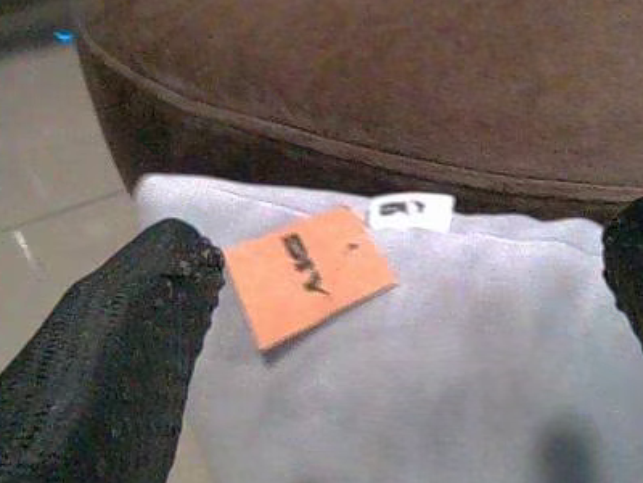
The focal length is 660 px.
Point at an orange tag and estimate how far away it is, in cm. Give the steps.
Location: (314, 269)
Opposite edges: (241, 302), (370, 240)
Apparent span = √((370 - 241)² + (302 - 240)²) = 143 px
Real span ≈ 5.0 cm
Distance from the camera = focal length × real span / apparent span = 660 × 5.0 / 143 = 23.1 cm
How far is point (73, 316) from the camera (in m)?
0.07
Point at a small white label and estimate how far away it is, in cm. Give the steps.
Location: (402, 210)
Opposite edges: (368, 209), (452, 213)
Apparent span = √((452 - 368)² + (213 - 209)²) = 84 px
Real span ≈ 3.2 cm
Distance from the camera = focal length × real span / apparent span = 660 × 3.2 / 84 = 25.1 cm
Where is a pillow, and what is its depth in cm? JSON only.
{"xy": [466, 432], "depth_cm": 19.6}
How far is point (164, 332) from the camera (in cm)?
8.3
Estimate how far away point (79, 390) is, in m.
0.07
